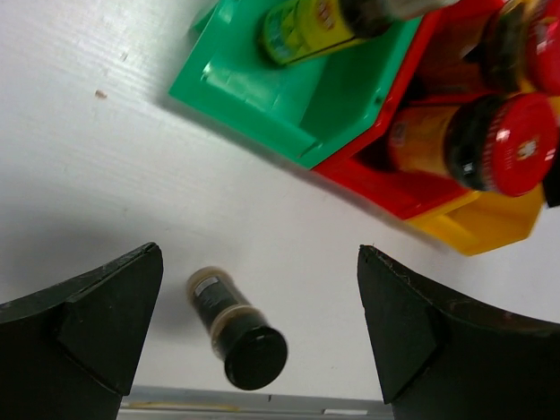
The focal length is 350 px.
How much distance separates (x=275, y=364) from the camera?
210mm

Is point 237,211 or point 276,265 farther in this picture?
point 276,265

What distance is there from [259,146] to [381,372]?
8.14 inches

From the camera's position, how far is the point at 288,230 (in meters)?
0.318

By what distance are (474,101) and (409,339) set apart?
20.2 centimetres

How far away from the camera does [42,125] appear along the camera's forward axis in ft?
0.708

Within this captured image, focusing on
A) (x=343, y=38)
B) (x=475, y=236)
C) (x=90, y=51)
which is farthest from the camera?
(x=475, y=236)

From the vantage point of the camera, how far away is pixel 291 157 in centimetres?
26.8

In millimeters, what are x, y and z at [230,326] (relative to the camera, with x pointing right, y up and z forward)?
(-30, -71, 213)

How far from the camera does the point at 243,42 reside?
0.853 feet

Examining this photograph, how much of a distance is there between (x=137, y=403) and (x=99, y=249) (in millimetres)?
140

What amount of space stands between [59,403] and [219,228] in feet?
0.690

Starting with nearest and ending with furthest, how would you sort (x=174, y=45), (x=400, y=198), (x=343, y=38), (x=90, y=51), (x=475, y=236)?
(x=343, y=38) → (x=90, y=51) → (x=174, y=45) → (x=400, y=198) → (x=475, y=236)

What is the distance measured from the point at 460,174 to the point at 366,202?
0.122 m

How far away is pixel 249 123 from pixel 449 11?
0.183 metres

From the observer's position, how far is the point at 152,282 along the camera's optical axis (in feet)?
0.450

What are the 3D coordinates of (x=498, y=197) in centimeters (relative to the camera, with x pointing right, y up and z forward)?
(23.8, 1.4, 38.6)

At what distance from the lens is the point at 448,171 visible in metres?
0.247

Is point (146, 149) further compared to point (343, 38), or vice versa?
point (146, 149)

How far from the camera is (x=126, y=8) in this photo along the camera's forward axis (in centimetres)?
22.3

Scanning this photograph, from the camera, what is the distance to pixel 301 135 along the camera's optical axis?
0.827 feet

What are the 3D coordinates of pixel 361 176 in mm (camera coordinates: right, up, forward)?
(66, 27, 285)

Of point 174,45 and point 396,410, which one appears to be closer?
point 396,410
